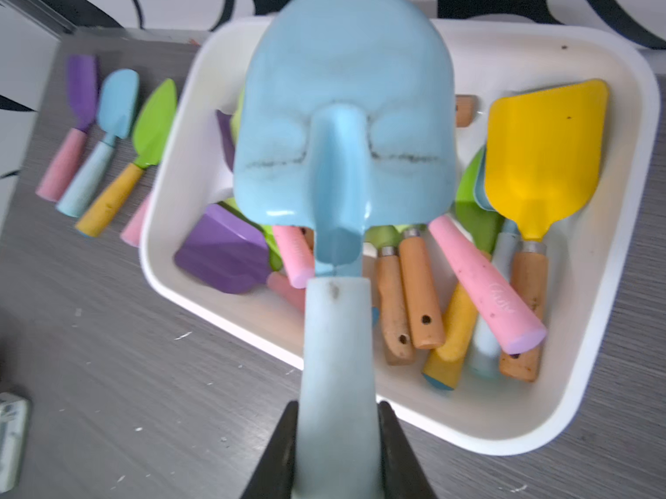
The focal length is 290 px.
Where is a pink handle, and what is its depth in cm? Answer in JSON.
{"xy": [64, 166], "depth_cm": 41.2}
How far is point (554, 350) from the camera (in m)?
0.182
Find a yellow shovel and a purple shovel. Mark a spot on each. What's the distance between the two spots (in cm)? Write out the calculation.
Yellow shovel: pixel (544, 126), depth ≈ 19.9 cm
Purple shovel: pixel (81, 67), depth ≈ 42.9 cm
Gap in the image plane ≈ 54.5 cm
Depth gap = 42.9 − 19.9 = 23.0 cm
Distance = √(gap in the image plane² + depth gap²) = √(54.5² + 23.0²) = 59.2 cm
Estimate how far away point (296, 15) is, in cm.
9.6
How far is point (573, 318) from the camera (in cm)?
17.4
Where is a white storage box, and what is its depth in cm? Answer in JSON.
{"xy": [494, 417], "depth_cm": 18.5}
